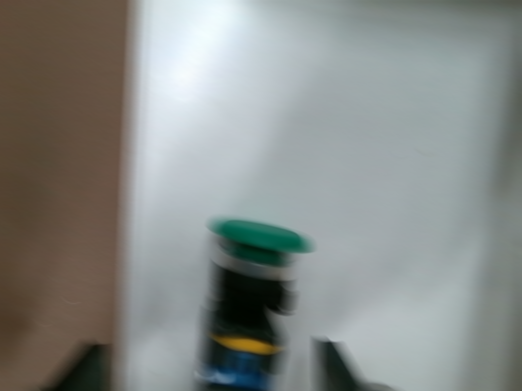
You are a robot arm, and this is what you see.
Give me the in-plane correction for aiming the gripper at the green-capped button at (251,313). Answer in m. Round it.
right by 0.02, up by 0.02
